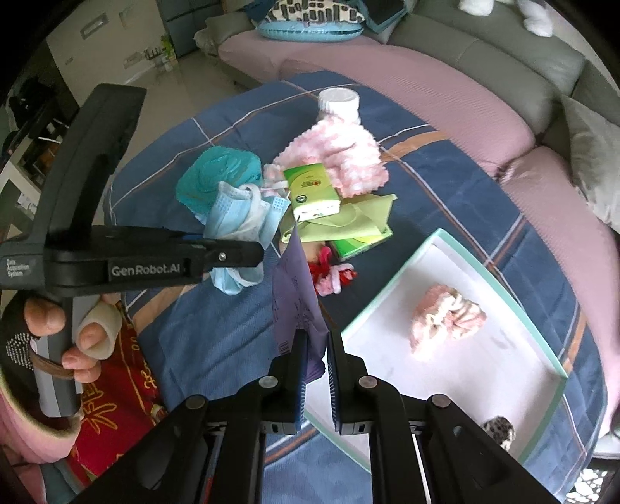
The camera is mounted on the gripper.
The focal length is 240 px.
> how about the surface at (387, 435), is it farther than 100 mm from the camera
nope
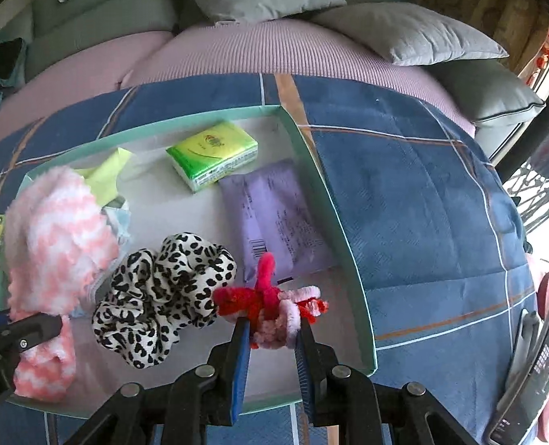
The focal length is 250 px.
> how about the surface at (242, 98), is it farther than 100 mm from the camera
yep
